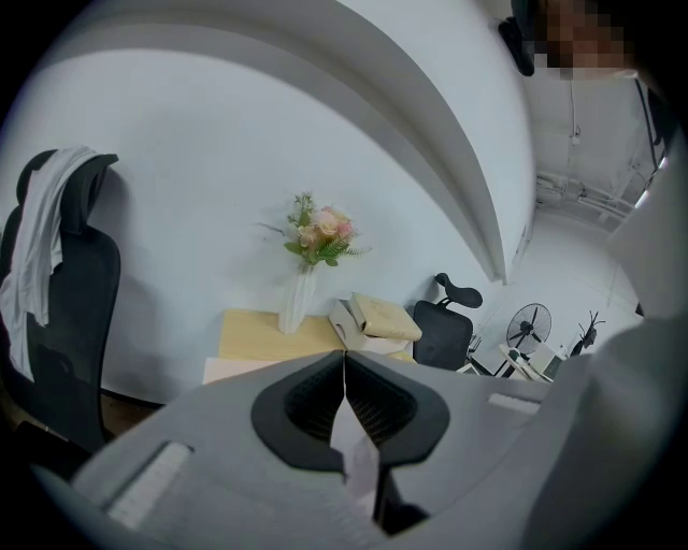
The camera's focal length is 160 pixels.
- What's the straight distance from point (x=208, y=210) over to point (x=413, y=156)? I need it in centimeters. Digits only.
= 65.7
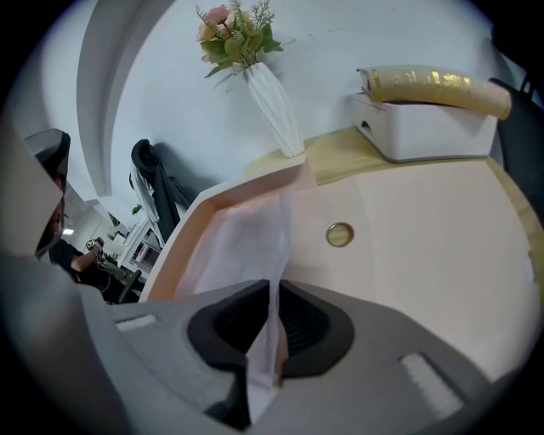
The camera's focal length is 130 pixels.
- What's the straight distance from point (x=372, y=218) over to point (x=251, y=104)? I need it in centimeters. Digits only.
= 39.2
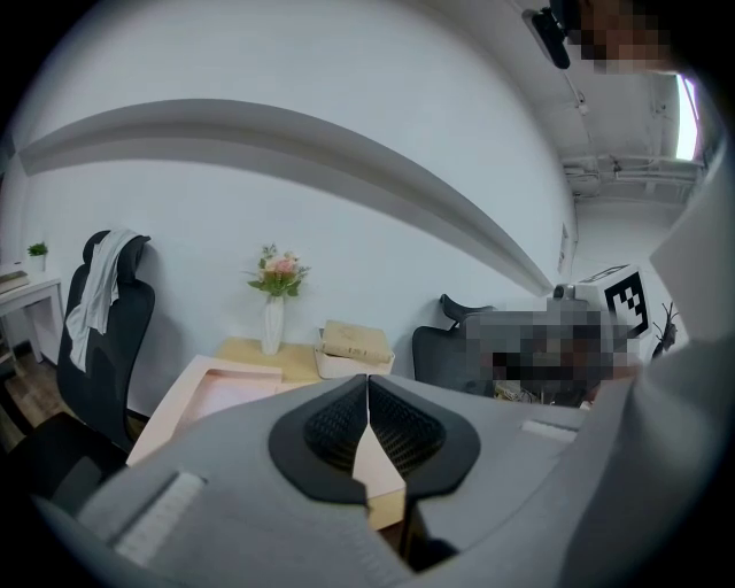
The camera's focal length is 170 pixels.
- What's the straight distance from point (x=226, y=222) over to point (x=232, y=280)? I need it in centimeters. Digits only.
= 20.9
